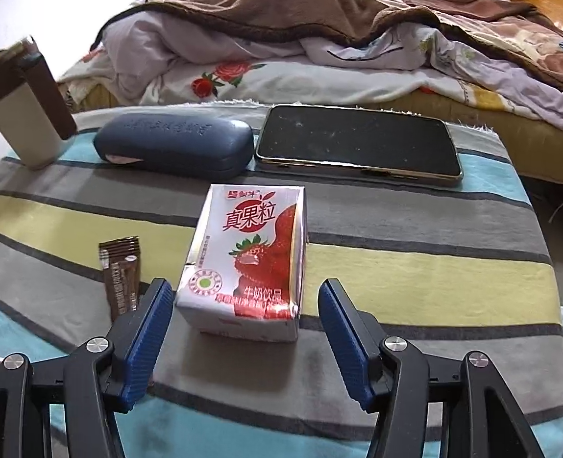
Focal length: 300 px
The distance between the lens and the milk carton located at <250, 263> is 131 millimetres.
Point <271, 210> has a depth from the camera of 144 millimetres.
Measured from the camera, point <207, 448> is 106 millimetres away.
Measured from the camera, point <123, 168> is 228 millimetres away.
